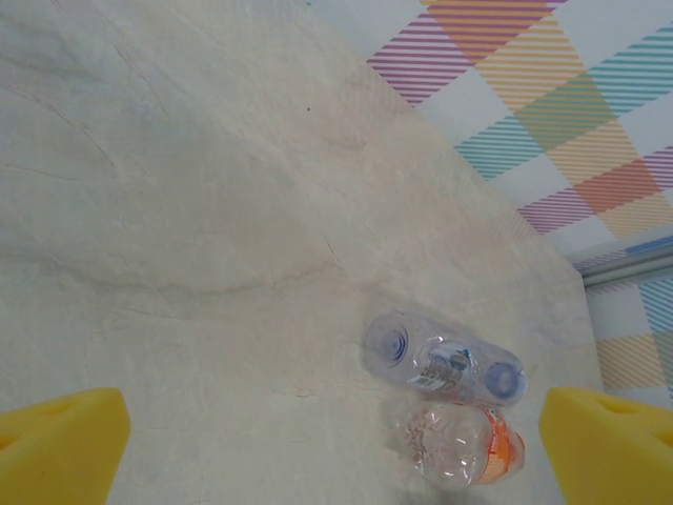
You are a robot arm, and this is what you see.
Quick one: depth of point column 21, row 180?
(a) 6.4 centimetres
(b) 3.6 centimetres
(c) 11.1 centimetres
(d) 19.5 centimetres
d
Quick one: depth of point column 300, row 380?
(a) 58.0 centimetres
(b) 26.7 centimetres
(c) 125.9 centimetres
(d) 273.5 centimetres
b
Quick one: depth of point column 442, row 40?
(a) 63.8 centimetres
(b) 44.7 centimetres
b
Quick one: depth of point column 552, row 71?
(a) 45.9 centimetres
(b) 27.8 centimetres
a
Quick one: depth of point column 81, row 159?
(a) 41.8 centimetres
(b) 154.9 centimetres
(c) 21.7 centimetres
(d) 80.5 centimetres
c
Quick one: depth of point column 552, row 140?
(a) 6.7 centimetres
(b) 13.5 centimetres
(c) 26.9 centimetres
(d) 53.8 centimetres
d
